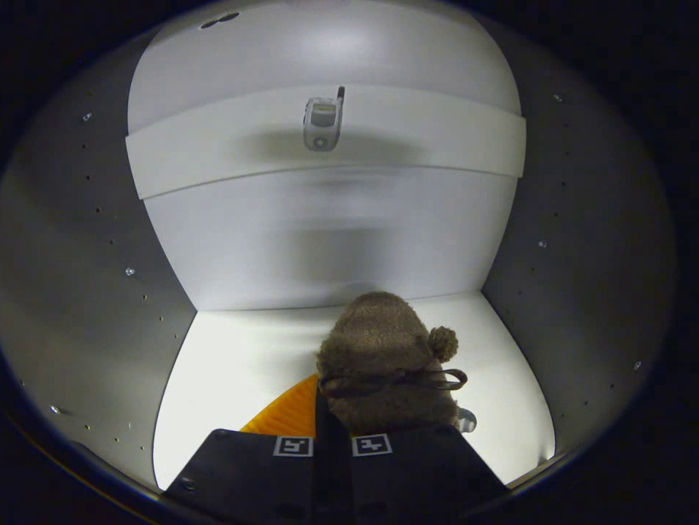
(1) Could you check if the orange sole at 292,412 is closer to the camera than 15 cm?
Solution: Yep
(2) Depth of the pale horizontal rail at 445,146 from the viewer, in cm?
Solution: 14.8
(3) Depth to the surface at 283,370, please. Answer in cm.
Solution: 17.6
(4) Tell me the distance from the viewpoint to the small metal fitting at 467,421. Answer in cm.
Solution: 12.7
